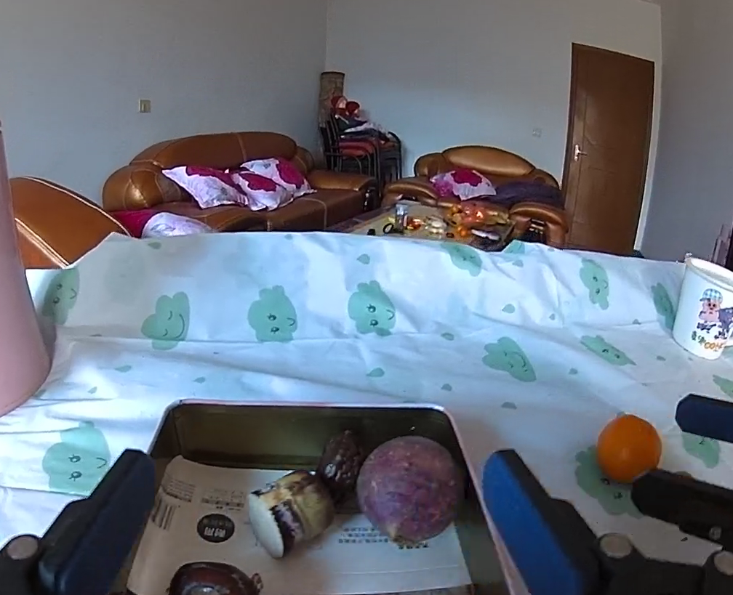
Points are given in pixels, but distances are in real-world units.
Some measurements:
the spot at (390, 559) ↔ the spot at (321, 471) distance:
0.05m
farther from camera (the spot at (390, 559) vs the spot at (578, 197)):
the spot at (578, 197)
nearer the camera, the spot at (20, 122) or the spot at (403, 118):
the spot at (20, 122)
